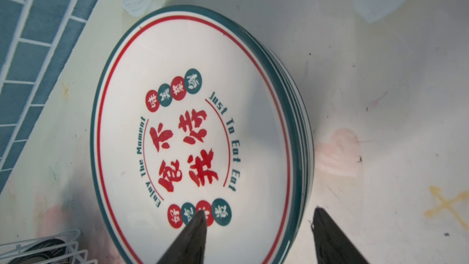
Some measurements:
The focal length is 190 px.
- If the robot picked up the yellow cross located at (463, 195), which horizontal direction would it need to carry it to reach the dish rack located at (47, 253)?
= left
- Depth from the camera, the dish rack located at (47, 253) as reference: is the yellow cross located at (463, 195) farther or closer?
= closer
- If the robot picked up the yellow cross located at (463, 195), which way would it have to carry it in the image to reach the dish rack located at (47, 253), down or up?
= down
